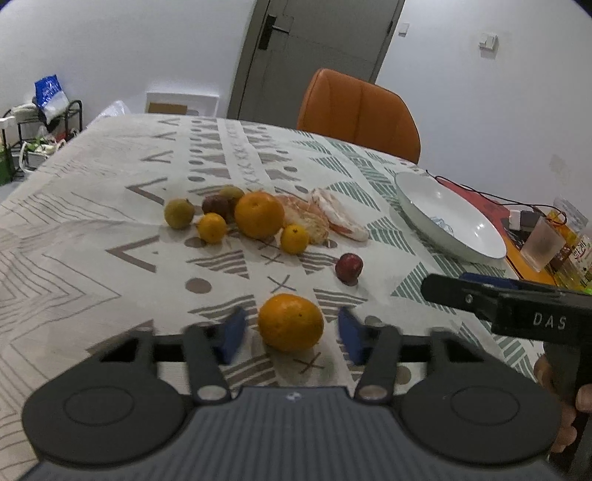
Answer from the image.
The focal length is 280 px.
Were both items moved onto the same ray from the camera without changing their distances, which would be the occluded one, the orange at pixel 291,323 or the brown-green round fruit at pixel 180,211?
the brown-green round fruit

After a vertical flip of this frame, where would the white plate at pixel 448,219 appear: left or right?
right

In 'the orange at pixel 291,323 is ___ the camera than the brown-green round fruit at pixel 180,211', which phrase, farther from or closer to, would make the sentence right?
closer to

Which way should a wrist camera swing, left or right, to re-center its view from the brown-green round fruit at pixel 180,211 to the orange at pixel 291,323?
right

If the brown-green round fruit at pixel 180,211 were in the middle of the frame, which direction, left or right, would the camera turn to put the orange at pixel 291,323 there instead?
right

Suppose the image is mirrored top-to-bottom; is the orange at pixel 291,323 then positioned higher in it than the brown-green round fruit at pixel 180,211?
yes

